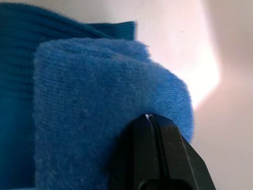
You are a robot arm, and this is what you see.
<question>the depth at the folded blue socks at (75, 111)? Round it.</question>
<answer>7 cm</answer>
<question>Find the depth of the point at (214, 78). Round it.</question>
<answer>22 cm</answer>
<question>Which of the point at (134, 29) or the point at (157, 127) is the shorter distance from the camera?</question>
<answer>The point at (157, 127)</answer>
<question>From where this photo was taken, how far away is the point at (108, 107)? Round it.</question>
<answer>8 cm</answer>
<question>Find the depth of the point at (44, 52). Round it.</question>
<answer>7 cm</answer>
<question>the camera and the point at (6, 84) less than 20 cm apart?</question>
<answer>Yes</answer>
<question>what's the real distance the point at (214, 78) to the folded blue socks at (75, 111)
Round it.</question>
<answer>19 cm</answer>
